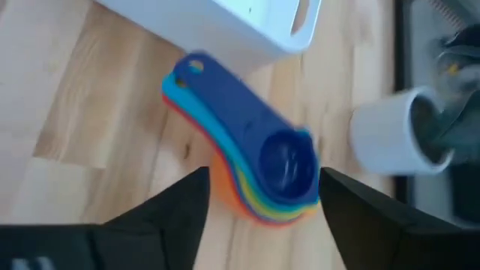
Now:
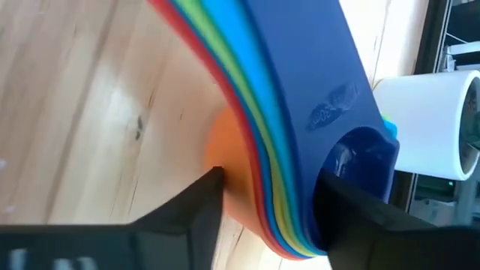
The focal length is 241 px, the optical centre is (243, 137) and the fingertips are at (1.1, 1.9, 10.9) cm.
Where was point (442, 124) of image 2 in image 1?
[397, 132]
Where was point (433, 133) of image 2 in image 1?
[393, 139]
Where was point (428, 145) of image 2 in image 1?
[392, 148]
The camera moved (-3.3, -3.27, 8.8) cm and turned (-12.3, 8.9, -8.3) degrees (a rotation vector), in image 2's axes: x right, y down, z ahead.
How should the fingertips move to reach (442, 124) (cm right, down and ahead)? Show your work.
Same point in image 1: (397, 132)
Lens distortion: small
Without the rotation = (397, 132) rotated by (12.3, -8.9, 8.3) degrees = (354, 100)
Shift in x = 354 - 442 = -88 px
Pixels from centre = 354 - 243 = 111 px
Depth = (focal length · move right - pixels from centre · move ahead) / shift = (241 · (-3.3) - 111 · 8.8) / (-88) = (-795.3 - 976.8) / (-88) = -1772.1 / (-88) = 20.1 cm
Right of the camera ≈ 16.8 cm
Down from the camera ≈ -1.1 cm
Offset = (right, down, depth) - fingertips = (16.8, -1.1, 20.1) - (1.1, 1.9, 10.9) = (15.7, -3.0, 9.2) cm
Between the fingers? no
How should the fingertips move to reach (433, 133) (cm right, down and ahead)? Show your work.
Same point in image 1: (393, 139)
Lens distortion: small
Without the rotation = (393, 139) rotated by (12.3, -8.9, 8.3) degrees = (349, 106)
Shift in x = 349 - 433 = -84 px
Pixels from centre = 349 - 243 = 106 px
Depth = (focal length · move right - pixels from centre · move ahead) / shift = (241 · (-3.3) - 106 · 8.8) / (-84) = (-795.3 - 932.8) / (-84) = -1728.1 / (-84) = 20.6 cm
Right of the camera ≈ 16.5 cm
Down from the camera ≈ -0.4 cm
Offset = (right, down, depth) - fingertips = (16.5, -0.4, 20.6) - (1.1, 1.9, 10.9) = (15.4, -2.3, 9.7) cm
Between the fingers? no
